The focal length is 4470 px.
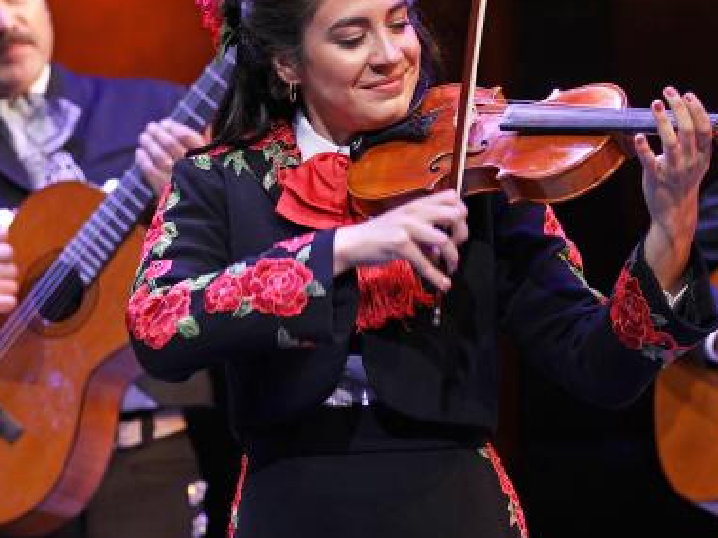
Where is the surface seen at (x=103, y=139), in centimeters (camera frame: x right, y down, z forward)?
(-41, -21, 716)

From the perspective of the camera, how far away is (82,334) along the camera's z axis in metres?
6.83

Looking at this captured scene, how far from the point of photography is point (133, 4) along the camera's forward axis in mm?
14877

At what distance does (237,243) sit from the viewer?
16.5 feet

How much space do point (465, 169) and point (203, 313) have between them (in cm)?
32

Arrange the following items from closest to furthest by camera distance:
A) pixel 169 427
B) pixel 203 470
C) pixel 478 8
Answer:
1. pixel 478 8
2. pixel 169 427
3. pixel 203 470

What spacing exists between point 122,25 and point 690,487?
7841 millimetres

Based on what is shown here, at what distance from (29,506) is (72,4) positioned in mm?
8241

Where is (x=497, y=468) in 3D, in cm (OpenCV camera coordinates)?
(16, 22, 503)

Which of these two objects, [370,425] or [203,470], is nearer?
[370,425]

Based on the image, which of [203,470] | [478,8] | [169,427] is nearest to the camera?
[478,8]

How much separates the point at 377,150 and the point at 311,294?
0.34 m

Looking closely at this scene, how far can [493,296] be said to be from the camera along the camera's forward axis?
502 cm

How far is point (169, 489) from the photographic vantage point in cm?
690

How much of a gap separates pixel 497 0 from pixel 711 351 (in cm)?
554

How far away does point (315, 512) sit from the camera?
16.0 feet

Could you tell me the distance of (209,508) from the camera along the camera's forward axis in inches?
527

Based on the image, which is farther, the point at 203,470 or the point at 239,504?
the point at 203,470

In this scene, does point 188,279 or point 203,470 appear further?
point 203,470

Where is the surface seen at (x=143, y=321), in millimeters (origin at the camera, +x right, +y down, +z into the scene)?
(-236, 57, 4885)

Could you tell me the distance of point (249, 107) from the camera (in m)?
5.26

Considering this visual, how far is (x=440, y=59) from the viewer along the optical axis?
533 centimetres

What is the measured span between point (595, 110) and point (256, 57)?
59 centimetres
